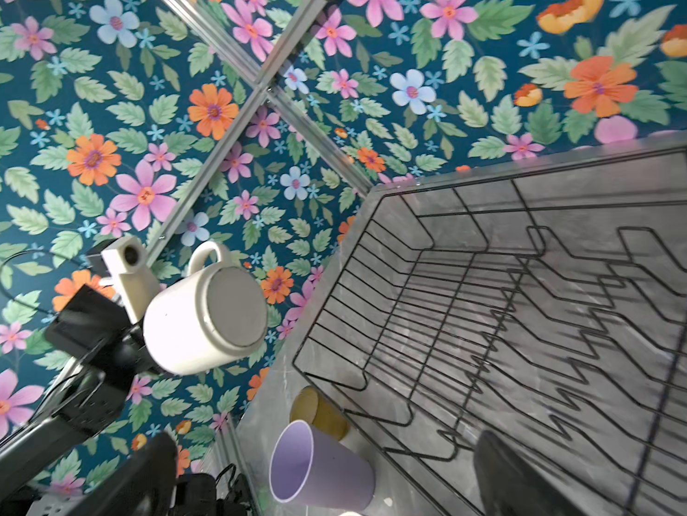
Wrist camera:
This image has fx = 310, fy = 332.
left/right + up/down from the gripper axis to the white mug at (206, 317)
8.8 cm to the left / 5.4 cm down
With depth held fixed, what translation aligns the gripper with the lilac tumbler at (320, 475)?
0.5 cm to the right / 28.4 cm down
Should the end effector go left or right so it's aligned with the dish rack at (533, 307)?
right
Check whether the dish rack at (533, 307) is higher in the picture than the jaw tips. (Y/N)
Y
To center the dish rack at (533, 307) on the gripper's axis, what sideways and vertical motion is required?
26.8 cm to the right / 12.4 cm down
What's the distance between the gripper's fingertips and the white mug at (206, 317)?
17.6 cm
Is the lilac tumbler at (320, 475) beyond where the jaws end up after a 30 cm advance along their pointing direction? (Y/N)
N
